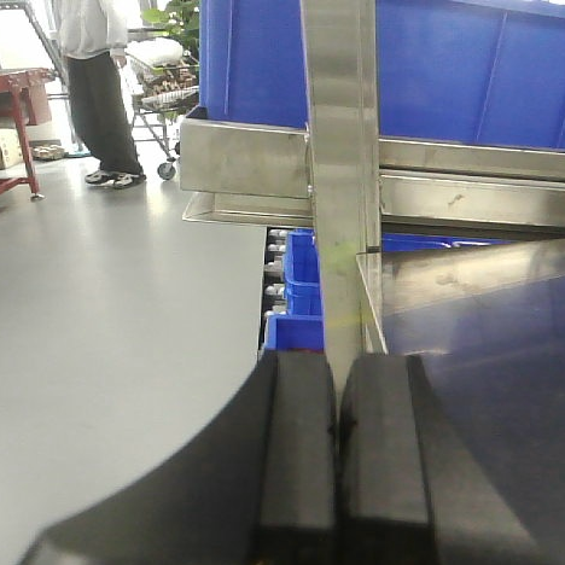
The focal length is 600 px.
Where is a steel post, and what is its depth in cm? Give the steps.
Pixel: (341, 169)
Opposite edges: (311, 201), (378, 199)
Size in the image = √((378 − 311)² + (201 − 199)²) = 67 px
Physical size ≈ 6.2 cm
Depth = focal length × physical size / size in the image = 600 × 6.2 / 67 = 55.5 cm
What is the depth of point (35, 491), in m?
1.256
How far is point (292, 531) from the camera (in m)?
0.073
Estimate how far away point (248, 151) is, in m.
0.576
